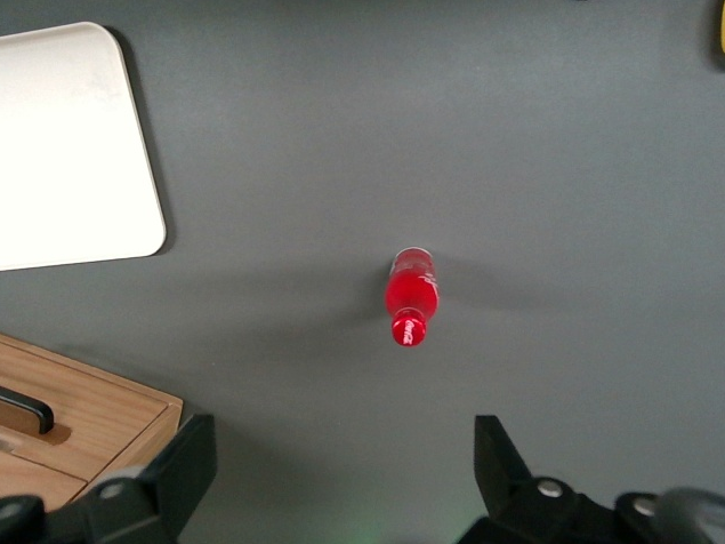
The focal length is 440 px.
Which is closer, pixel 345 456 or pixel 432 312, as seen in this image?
pixel 432 312

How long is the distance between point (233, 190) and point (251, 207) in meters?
0.03

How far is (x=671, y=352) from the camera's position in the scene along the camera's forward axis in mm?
523

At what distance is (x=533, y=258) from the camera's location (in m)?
0.51

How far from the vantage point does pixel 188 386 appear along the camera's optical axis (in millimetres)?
622

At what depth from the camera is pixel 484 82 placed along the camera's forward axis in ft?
1.52

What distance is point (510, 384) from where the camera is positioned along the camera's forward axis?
561mm

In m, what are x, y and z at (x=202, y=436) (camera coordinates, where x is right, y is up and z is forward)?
(-0.048, -0.049, 0.132)

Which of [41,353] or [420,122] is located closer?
[420,122]

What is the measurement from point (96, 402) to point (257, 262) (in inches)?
11.07

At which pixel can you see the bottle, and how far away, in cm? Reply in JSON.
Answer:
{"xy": [412, 296], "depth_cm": 39.4}

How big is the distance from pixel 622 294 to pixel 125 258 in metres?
0.62

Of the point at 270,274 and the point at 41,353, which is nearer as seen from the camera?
the point at 270,274

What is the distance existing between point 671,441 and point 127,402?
715 mm

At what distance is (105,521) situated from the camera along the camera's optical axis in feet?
0.29

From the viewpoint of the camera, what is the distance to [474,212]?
19.85 inches

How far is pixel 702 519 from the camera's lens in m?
0.09

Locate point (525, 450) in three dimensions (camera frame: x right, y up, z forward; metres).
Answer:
(0.220, -0.241, 0.586)
